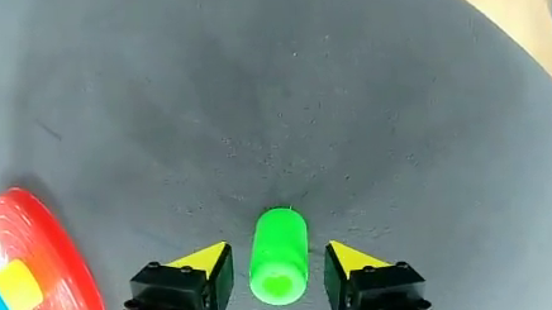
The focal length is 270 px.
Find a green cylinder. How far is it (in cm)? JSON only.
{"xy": [279, 268], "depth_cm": 9.2}
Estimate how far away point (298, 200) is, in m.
0.144
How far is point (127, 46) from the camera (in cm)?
13.3
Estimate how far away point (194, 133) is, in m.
0.140
